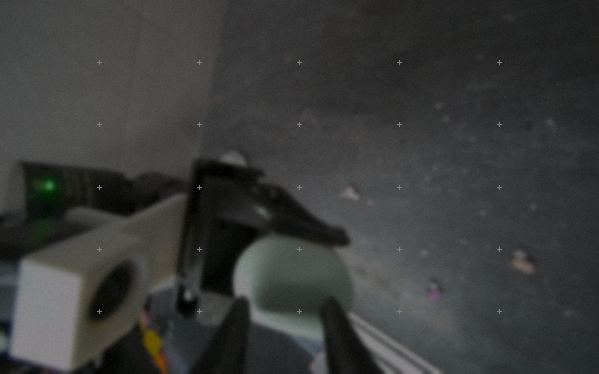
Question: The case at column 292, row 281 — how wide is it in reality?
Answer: 0.060 metres, roughly.

